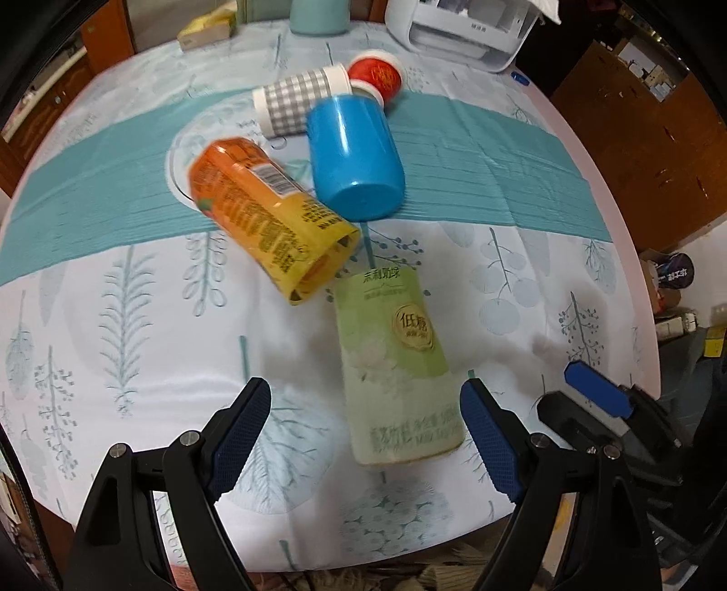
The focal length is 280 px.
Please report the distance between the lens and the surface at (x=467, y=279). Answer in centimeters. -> roughly 22.3 cm
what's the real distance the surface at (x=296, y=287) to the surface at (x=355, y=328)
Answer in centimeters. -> roughly 4.0 cm
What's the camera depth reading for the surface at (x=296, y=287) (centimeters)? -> roughly 15.3 cm
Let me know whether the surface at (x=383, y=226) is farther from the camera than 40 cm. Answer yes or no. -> no
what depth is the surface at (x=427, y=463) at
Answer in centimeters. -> roughly 17.8 cm
